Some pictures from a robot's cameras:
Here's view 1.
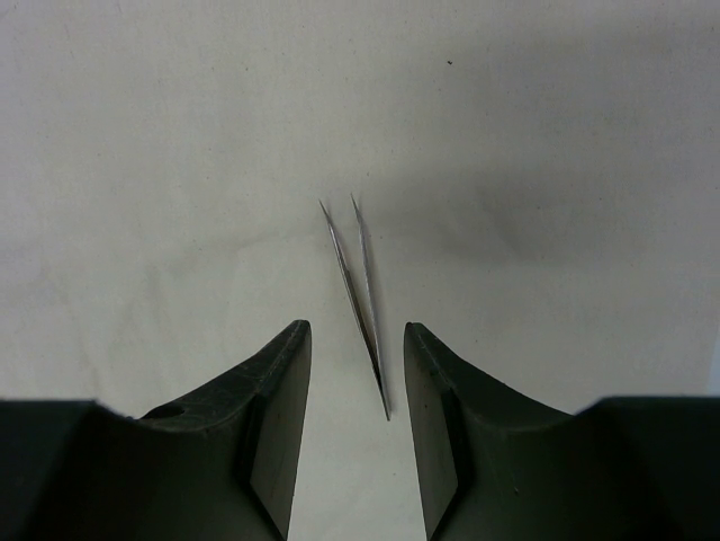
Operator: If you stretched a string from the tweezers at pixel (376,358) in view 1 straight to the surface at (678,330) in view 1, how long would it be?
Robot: 13.8 centimetres
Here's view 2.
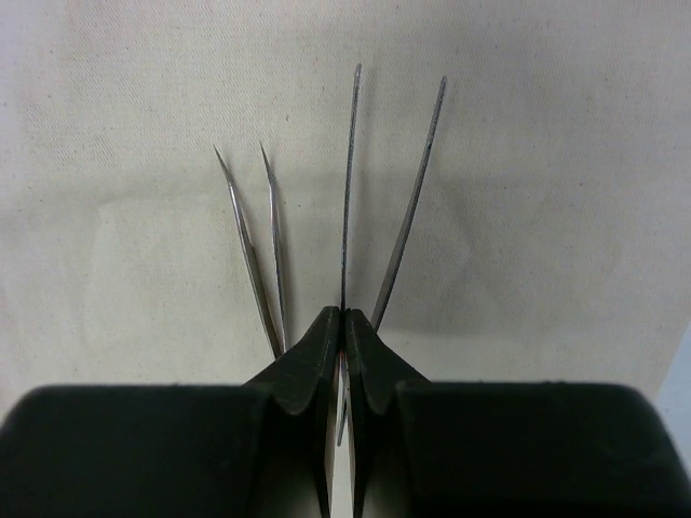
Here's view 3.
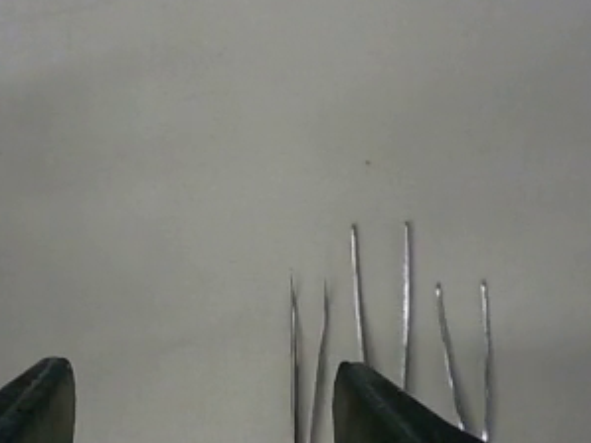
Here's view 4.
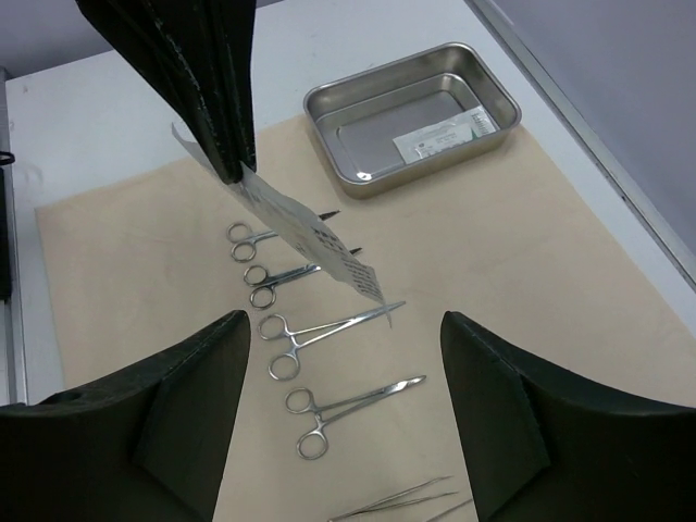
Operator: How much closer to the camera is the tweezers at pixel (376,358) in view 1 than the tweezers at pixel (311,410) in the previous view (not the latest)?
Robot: 8.8 centimetres
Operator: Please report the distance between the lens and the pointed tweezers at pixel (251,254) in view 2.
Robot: 14.9 centimetres
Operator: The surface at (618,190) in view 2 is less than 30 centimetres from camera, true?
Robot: Yes
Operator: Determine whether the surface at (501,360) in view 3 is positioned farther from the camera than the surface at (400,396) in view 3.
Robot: Yes
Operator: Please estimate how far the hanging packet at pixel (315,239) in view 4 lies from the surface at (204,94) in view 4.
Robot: 5.5 centimetres
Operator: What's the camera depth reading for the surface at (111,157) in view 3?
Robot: 33.7 centimetres
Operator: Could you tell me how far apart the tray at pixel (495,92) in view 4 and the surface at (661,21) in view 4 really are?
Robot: 17.1 centimetres
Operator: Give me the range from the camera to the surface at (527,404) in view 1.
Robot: 7.8 centimetres
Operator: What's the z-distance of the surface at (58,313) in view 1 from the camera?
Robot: 23.3 centimetres
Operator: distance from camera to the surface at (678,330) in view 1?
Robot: 19.7 centimetres
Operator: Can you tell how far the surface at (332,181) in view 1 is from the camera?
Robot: 19.0 centimetres
